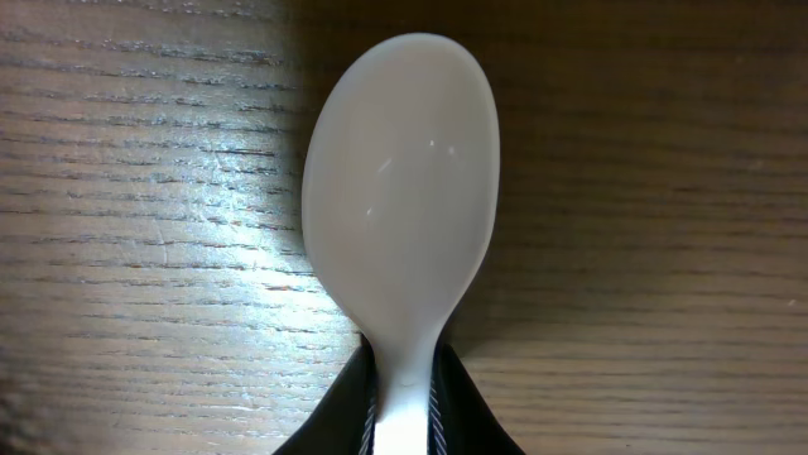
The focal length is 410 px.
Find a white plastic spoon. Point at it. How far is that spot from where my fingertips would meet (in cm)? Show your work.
Where the fingertips would meet: at (399, 376), depth ≈ 9.5 cm
White plastic spoon: at (398, 190), depth ≈ 6.9 cm
Ahead = object depth - fingertip depth = 6.9 - 9.5 = -2.6 cm
Right of the fingertips ≈ 0.0 cm
Down from the fingertips ≈ -4.1 cm
Total distance = sqrt(ahead^2 + right^2 + down^2) = sqrt((-2.6)^2 + 0.0^2 + (-4.1)^2) = 4.9 cm
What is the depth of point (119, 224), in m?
0.079
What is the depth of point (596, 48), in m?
0.063
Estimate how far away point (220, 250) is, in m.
0.082
